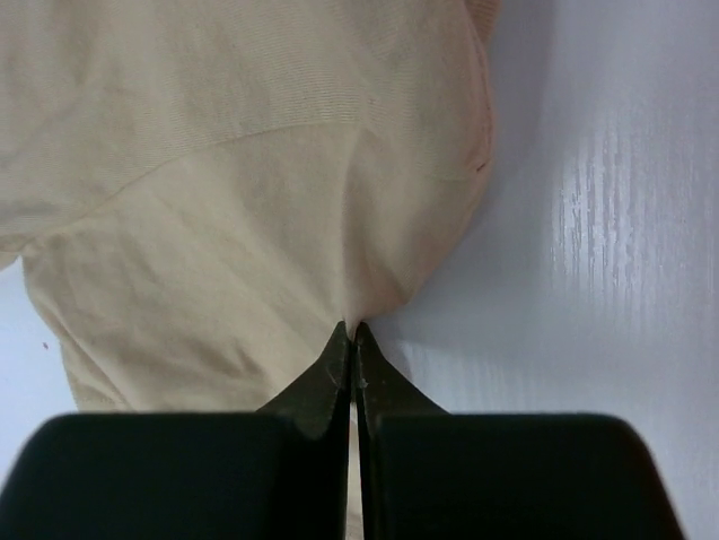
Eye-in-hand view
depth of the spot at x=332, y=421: 0.072 metres
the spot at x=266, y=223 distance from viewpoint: 0.148 metres
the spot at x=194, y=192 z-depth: 0.155 metres
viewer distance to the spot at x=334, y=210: 0.139 metres
